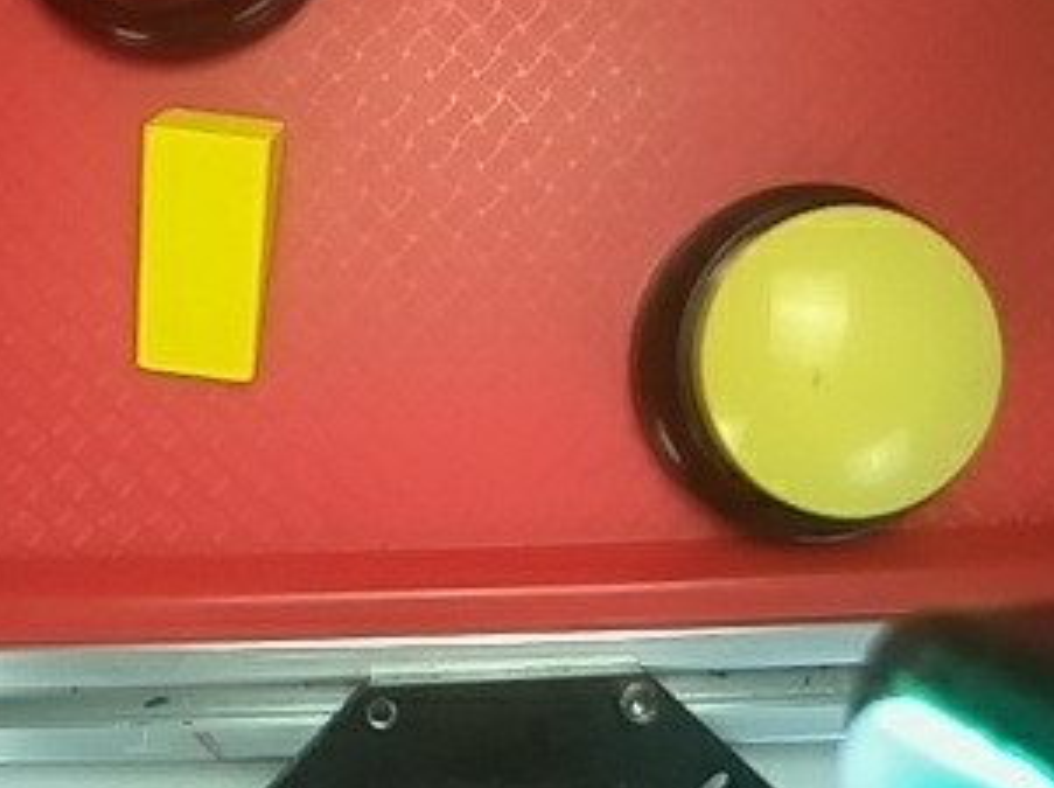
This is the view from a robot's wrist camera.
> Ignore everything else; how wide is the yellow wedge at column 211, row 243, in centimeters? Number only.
3.0
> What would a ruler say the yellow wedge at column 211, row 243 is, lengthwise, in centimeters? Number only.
6.1
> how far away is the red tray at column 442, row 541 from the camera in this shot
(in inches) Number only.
11.1
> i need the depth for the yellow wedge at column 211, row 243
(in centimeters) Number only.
27.4
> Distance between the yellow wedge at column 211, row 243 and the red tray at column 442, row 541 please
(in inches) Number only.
3.6
